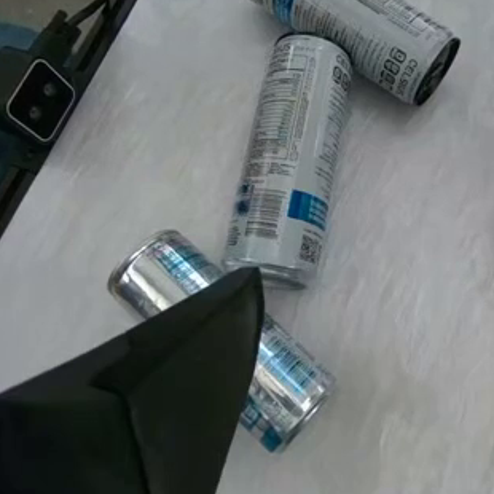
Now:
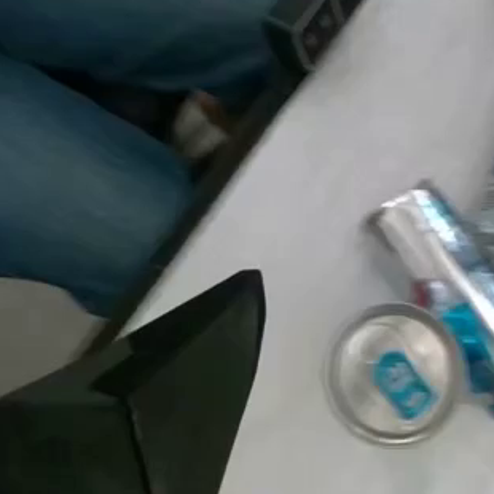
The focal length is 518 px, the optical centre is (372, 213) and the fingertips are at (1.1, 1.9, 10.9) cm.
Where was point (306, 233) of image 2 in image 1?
[61, 305]
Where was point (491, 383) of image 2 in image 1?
[255, 416]
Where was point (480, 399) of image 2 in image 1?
[253, 434]
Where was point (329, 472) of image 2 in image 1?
out of view
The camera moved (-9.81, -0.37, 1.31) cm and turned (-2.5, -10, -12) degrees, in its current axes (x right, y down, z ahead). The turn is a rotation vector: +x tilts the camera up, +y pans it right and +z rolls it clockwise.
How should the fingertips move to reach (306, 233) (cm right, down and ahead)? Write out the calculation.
In image 1: (61, 305)
Lens distortion: small
With the camera's turn undone = (61, 305) rotated by (2.5, 10, 12) degrees = (165, 224)
Shift in x = 165 - 306 = -141 px
Pixels from centre = 165 - 372 = -207 px
Depth = (focal length · move right - pixels from centre · move ahead) / shift = (518 · (-9.81) - (-207) · 1.31) / (-141) = (-5081.58 - (-271.17)) / (-141) = -4810.41 / (-141) = 34.1 cm
Right of the camera = (x - centre x) · depth / focal length = (306 - 372) · 34.1 / 518 = -4.3 cm
Down from the camera = (y - centre y) · depth / focal length = (233 - 213) · 34.1 / 518 = 1.3 cm
From the fingertips = (right, down, depth) - fingertips = (-4.3, 1.3, 34.1) - (1.1, 1.9, 10.9) = (-5.4, -0.6, 23.2) cm
If I closed now, would that point be between the fingertips? no
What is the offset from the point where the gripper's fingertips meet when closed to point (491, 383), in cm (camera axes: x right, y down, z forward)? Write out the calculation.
In image 1: (255, 416)
Lens distortion: small
With the camera's turn undone = (255, 416) rotated by (2.5, 10, 12) degrees = (312, 367)
Shift in x = 312 - 491 = -179 px
Pixels from centre = 312 - 372 = -60 px
Depth = (focal length · move right - pixels from centre · move ahead) / shift = (518 · (-9.81) - (-60) · 1.31) / (-179) = (-5081.58 - (-78.6)) / (-179) = -5002.98 / (-179) = 27.9 cm
Right of the camera = (x - centre x) · depth / focal length = (491 - 372) · 27.9 / 518 = 6.4 cm
Down from the camera = (y - centre y) · depth / focal length = (383 - 213) · 27.9 / 518 = 9.2 cm
From the fingertips = (right, down, depth) - fingertips = (6.4, 9.2, 27.9) - (1.1, 1.9, 10.9) = (5.3, 7.3, 17.0) cm
If I closed now, would that point be between the fingertips? no
